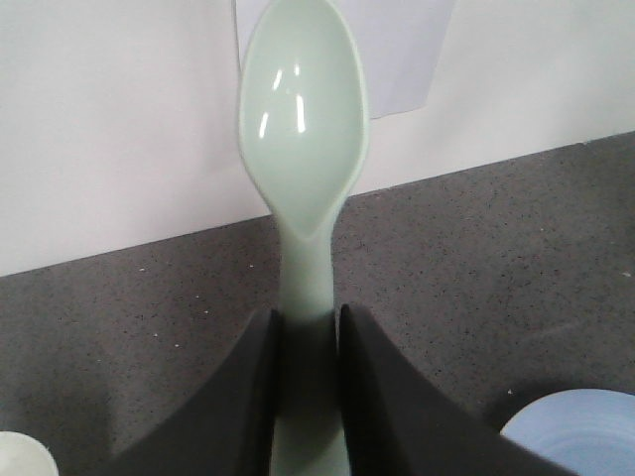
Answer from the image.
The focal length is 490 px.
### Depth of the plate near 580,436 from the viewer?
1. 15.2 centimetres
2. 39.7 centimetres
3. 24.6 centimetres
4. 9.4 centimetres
2

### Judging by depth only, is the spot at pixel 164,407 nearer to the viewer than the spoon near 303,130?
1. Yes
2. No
2

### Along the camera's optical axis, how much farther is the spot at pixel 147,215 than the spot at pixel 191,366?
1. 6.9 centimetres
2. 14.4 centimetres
1

